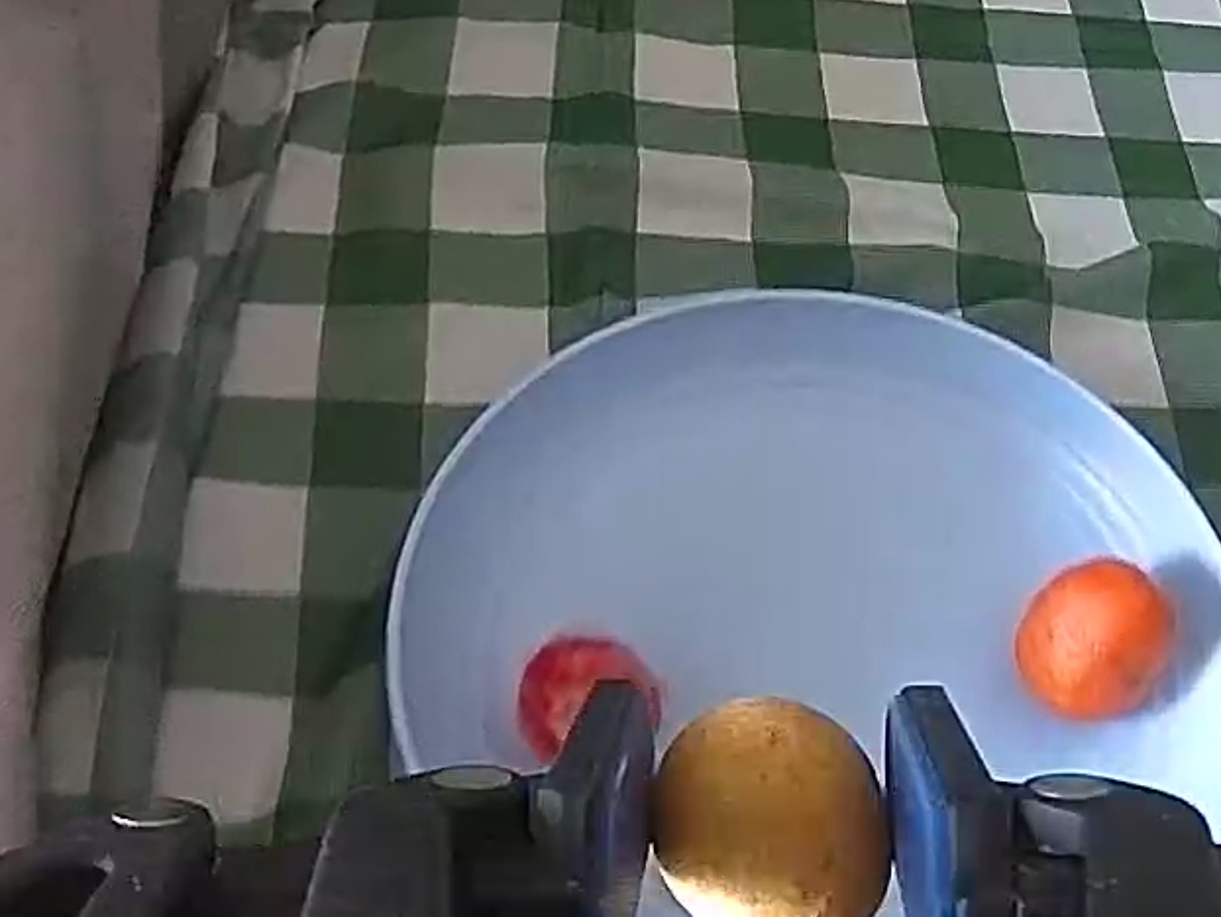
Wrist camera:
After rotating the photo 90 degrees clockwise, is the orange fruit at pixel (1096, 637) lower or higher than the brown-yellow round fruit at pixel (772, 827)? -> lower
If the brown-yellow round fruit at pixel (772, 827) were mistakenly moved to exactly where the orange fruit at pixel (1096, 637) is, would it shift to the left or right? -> right
